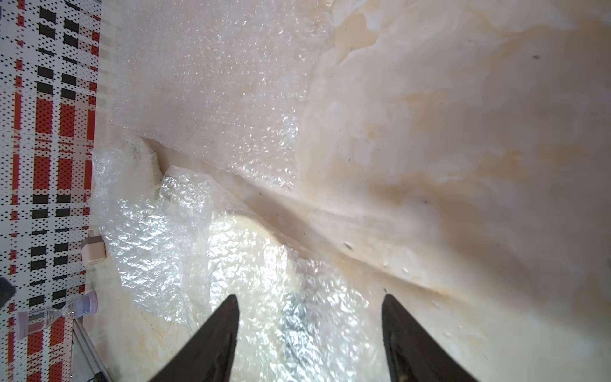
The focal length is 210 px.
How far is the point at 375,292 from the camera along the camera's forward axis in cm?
14.2

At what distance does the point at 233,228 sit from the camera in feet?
0.55

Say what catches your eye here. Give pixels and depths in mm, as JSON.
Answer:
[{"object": "wrapped plate", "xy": [264, 265], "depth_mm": 156}]

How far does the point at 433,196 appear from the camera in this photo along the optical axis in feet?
0.41

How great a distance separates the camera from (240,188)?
0.688 feet

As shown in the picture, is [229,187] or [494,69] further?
[229,187]

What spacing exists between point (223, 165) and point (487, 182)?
0.21 meters

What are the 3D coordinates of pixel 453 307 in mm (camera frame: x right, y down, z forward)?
(83, 62, 120)

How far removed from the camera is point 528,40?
10.8cm

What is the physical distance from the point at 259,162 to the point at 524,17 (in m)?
0.19

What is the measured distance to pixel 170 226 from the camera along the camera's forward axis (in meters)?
0.23

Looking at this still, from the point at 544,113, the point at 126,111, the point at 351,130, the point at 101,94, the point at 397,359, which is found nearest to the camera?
the point at 397,359

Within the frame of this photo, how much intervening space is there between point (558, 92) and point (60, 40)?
797 mm

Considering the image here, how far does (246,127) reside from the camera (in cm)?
20.9

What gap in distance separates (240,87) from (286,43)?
0.203 feet

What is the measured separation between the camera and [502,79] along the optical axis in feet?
0.37

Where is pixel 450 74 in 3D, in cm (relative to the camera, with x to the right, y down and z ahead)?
(8.4, -6.2, 12.5)

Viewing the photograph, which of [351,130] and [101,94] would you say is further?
[101,94]
